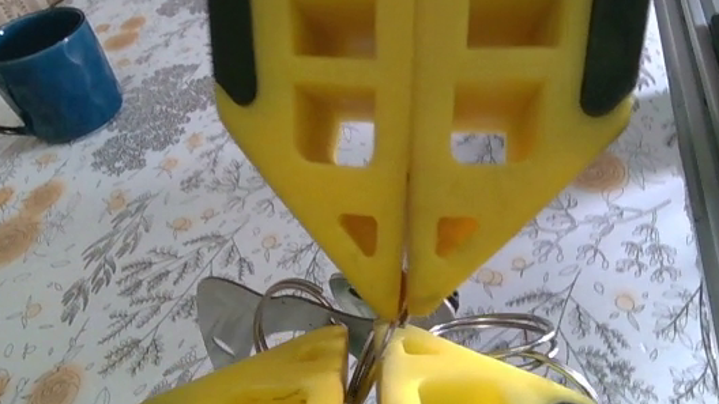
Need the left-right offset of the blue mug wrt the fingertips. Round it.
24 cm left
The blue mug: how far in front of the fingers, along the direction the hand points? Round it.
32 cm
